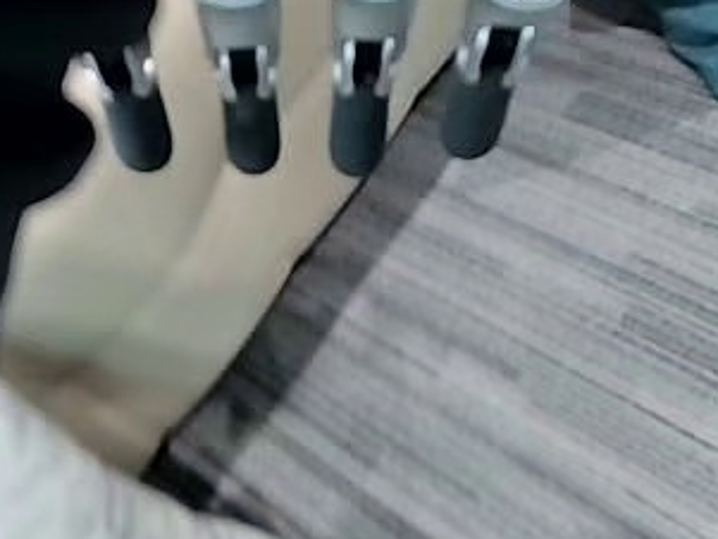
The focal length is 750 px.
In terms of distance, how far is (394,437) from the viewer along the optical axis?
658 millimetres

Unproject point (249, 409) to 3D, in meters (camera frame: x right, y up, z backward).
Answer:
(-0.105, -0.134, -0.711)

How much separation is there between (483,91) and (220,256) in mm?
446

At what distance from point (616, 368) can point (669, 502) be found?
0.109 metres

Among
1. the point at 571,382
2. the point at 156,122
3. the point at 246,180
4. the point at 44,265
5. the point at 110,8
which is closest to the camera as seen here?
the point at 110,8

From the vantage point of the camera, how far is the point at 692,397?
1.965 ft

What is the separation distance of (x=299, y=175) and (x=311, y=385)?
8.23 inches

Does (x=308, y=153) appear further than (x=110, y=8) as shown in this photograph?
Yes

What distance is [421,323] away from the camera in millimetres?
696

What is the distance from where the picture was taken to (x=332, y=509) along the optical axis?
0.647m

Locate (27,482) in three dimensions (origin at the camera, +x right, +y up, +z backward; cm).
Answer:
(-17.4, -11.2, -38.4)

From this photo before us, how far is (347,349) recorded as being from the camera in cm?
70.5

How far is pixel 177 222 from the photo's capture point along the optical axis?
52.1cm

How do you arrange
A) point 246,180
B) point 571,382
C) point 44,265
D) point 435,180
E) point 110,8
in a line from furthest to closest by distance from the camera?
point 435,180, point 571,382, point 246,180, point 44,265, point 110,8

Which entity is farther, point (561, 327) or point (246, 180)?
point (561, 327)

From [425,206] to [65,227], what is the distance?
1.264 ft

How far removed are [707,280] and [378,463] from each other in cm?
31.1

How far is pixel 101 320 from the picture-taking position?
502 mm

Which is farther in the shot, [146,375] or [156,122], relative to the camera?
[146,375]

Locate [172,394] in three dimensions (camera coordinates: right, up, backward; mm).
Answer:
(-151, -102, -599)

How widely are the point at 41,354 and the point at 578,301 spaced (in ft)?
1.425

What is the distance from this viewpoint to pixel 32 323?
45.7 centimetres

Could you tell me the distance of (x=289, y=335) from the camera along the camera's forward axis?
2.397 ft
